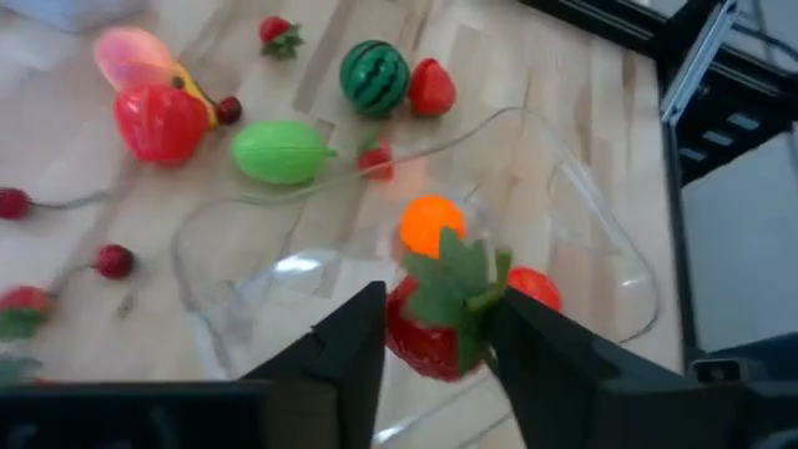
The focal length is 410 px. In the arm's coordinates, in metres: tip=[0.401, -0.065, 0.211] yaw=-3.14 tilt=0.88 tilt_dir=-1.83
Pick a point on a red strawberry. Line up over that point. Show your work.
Red strawberry: pixel (433, 91)
Spot straight below the gripper: (439, 299)
Error right in the picture ≈ 0.064 m
Error up in the picture ≈ 0.250 m
Picture right, in the arm's axes = (cos(yaw), sin(yaw)) = (cos(-3.14), sin(-3.14)) = (-1.000, -0.002)
Picture up, in the arm's axes = (-sin(yaw), cos(yaw)) = (0.002, -1.000)
Move = error right * picture right + error up * picture up = 0.064 * (-1.000, -0.002) + 0.250 * (0.002, -1.000) = (-0.064, -0.250) m
Target = tip + move = (0.401, -0.065) + (-0.064, -0.250) = (0.337, -0.315) m
Distance to move = sqrt((-0.064)^2 + (-0.250)^2) = 0.258 m
Already lined up (within 0.02 m)? 0.258 >= 0.02, so no
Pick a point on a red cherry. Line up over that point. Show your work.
Red cherry: pixel (115, 262)
Spot straight below the gripper: (439, 299)
Error right in the picture ≈ -0.148 m
Error up in the picture ≈ 0.067 m
Picture right, in the arm's axes = (cos(yaw), sin(yaw)) = (cos(-3.14), sin(-3.14)) = (-1.000, -0.002)
Picture up, in the arm's axes = (-sin(yaw), cos(yaw)) = (0.002, -1.000)
Move = error right * picture right + error up * picture up = -0.148 * (-1.000, -0.002) + 0.067 * (0.002, -1.000) = (0.148, -0.067) m
Target = tip + move = (0.401, -0.065) + (0.148, -0.067) = (0.549, -0.132) m
Distance to move = sqrt(0.148^2 + (-0.067)^2) = 0.162 m
Already lined up (within 0.02 m)? 0.162 >= 0.02, so no
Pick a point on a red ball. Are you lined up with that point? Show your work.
Red ball: pixel (228, 107)
Spot straight below the gripper: (439, 299)
Error right in the picture ≈ -0.105 m
Error up in the picture ≈ 0.205 m
Picture right, in the arm's axes = (cos(yaw), sin(yaw)) = (cos(-3.14), sin(-3.14)) = (-1.000, -0.002)
Picture up, in the arm's axes = (-sin(yaw), cos(yaw)) = (0.002, -1.000)
Move = error right * picture right + error up * picture up = -0.105 * (-1.000, -0.002) + 0.205 * (0.002, -1.000) = (0.105, -0.205) m
Target = tip + move = (0.401, -0.065) + (0.105, -0.205) = (0.506, -0.270) m
Distance to move = sqrt(0.105^2 + (-0.205)^2) = 0.230 m
Lined up (within 0.02 m)? 0.230 >= 0.02, so no
